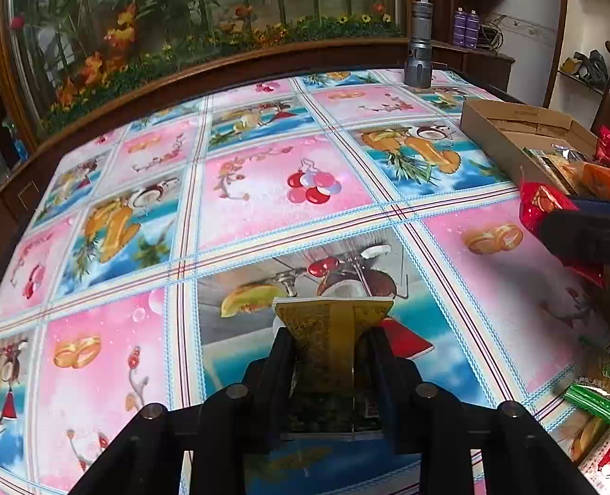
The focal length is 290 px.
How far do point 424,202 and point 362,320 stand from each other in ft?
0.395

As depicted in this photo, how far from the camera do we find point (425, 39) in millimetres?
340

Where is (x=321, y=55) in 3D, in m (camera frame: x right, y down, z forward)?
(0.048, -0.813, 1.021)

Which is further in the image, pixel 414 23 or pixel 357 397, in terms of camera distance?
pixel 414 23

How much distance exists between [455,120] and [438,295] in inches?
10.52

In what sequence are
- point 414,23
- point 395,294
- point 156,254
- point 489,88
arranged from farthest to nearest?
point 489,88
point 414,23
point 156,254
point 395,294

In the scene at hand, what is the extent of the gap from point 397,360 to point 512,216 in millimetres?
162

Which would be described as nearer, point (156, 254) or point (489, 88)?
point (156, 254)

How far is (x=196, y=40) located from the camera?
0.894m

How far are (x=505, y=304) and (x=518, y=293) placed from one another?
14 mm

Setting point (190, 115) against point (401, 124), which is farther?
point (190, 115)

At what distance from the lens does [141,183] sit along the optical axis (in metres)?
0.267

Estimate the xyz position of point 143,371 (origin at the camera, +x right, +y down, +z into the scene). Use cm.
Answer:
(-9.0, 6.6, 13.0)

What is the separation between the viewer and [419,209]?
0.189 metres

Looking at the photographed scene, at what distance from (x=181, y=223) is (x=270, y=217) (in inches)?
2.85

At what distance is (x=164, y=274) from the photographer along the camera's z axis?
0.175 m

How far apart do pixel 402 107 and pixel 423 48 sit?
0.492 feet

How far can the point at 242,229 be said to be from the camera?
0.639 feet

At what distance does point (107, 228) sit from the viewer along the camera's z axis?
0.224m

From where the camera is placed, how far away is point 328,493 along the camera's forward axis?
84 millimetres

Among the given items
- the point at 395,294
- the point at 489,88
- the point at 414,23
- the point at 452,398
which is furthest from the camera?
the point at 489,88

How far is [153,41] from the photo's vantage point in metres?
0.825

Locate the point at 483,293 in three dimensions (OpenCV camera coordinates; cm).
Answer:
(9.9, 2.5, 13.7)
